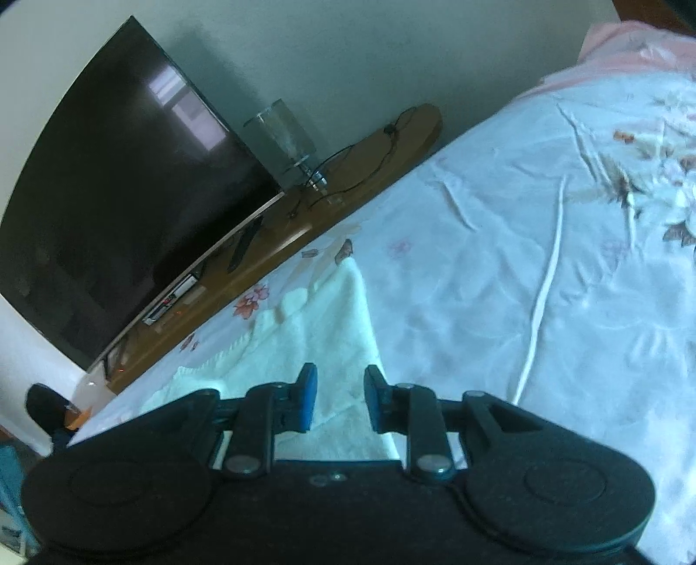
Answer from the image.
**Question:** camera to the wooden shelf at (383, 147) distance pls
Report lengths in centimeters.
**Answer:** 80.2 cm, roughly.

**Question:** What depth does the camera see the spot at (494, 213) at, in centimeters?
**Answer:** Its depth is about 26.0 cm.

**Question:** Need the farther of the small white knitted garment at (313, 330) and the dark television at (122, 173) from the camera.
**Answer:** It's the dark television.

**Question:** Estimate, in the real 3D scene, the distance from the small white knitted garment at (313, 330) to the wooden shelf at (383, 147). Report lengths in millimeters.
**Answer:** About 690 mm.

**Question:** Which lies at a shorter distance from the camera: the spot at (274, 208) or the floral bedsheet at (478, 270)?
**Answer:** That would be the floral bedsheet at (478, 270).

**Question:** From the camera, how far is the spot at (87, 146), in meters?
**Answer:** It's 0.612 m away.

